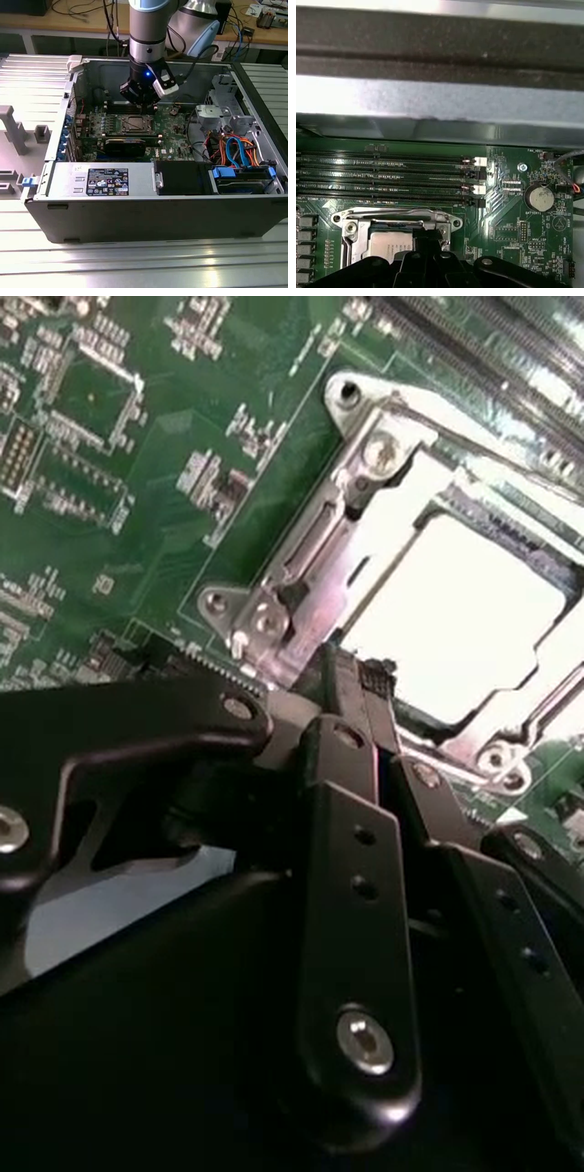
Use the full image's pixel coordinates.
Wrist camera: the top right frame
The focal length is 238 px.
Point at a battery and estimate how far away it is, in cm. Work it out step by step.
Pixel: (538, 196)
Opposite edges: (526, 191), (553, 204)
Size in the image = √((553 - 526)² + (204 - 191)²) = 30 px
Real size ≈ 2.3 cm
Depth = focal length × real size / size in the image = 238 × 2.3 / 30 = 18.2 cm
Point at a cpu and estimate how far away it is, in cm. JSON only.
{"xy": [391, 243], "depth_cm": 17.8}
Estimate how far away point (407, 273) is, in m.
0.093
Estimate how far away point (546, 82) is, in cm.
4.2
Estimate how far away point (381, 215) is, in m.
0.184
